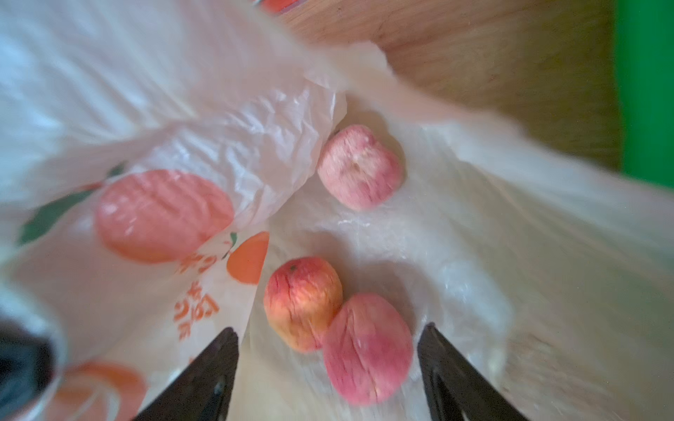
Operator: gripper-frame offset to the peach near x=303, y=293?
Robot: left: 2.3 cm; down: 5.6 cm; forward: 7.8 cm
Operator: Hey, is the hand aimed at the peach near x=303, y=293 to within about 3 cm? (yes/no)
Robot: no
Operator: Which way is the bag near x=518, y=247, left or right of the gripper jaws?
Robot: right
